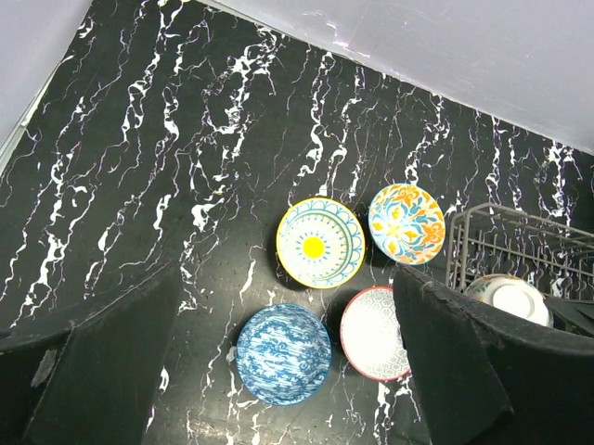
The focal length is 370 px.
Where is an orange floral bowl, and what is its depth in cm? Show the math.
Location: (406, 226)
Endpoints: (369, 224), (444, 224)
Apparent size = 444 - 369 = 75 px
True size: about 10.9 cm
Depth = focal length * true size / apparent size = 370 * 10.9 / 75 = 53.8 cm
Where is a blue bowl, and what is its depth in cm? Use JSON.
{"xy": [283, 354], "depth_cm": 48.3}
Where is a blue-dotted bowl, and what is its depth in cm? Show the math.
Location: (320, 240)
Endpoints: (320, 197), (320, 287)
Apparent size = 287 - 197 = 90 px
True size: about 12.2 cm
Depth = focal length * true size / apparent size = 370 * 12.2 / 90 = 50.2 cm
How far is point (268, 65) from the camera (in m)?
0.59
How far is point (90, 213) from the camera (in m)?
0.48
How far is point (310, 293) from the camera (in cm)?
52.0
